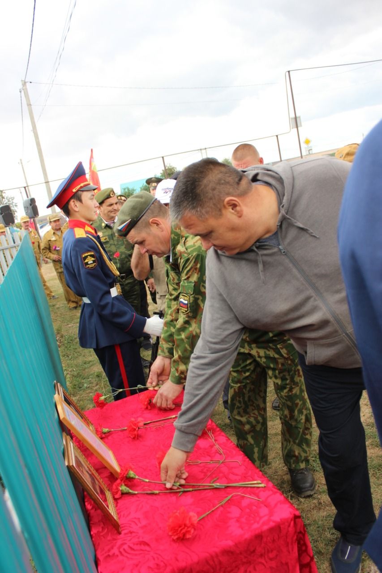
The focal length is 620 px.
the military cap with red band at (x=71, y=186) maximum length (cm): 28
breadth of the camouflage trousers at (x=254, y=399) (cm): 37
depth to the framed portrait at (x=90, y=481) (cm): 200
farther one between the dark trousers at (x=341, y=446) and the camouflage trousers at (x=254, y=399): camouflage trousers
